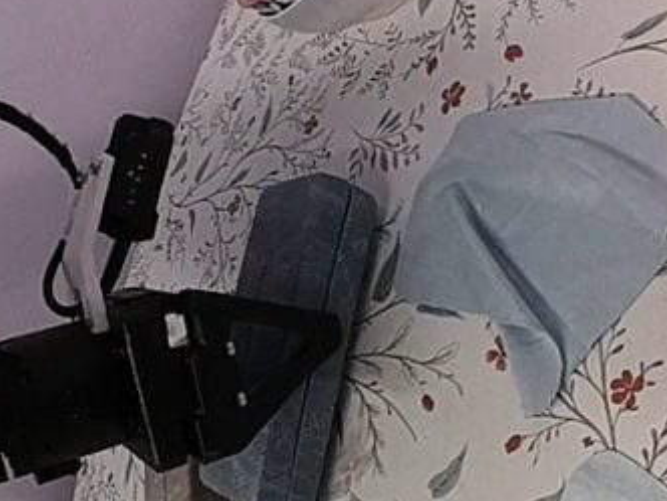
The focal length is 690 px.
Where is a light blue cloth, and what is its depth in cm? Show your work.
Position in the image: (551, 204)
Opposite edges: (465, 310), (640, 105)
Span in the image = √((640 - 465)² + (310 - 105)²) = 270 px
Physical span ≈ 10.8 cm
Depth = focal length · physical span / span in the image = 690 · 10.8 / 270 = 27.6 cm
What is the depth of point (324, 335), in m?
0.304
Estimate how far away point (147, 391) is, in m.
0.243
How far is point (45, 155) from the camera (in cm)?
58.7
